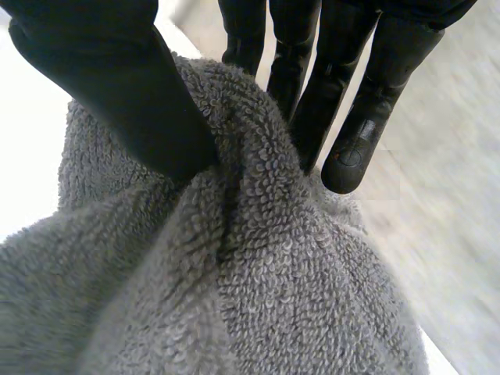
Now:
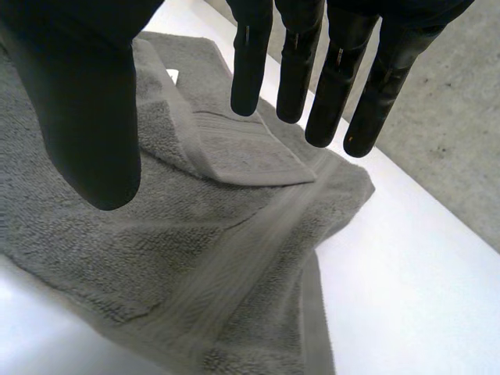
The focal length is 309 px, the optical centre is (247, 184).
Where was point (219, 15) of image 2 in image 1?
[191, 46]
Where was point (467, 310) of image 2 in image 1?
out of view
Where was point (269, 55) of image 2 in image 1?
hidden
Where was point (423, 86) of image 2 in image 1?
[373, 157]
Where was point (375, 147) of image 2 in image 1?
hidden
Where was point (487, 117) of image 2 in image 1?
[426, 198]
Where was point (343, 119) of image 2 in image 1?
hidden
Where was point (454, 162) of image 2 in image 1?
[393, 235]
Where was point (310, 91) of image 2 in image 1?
hidden
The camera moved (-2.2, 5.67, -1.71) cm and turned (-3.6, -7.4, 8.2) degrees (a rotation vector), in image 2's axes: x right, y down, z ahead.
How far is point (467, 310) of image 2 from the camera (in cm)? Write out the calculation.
Match in image 1: out of view, so can't triangulate
Estimated depth ≈ 36.1 cm
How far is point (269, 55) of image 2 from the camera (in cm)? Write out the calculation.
Match in image 1: hidden, so can't triangulate
Estimated depth ≈ 78.1 cm
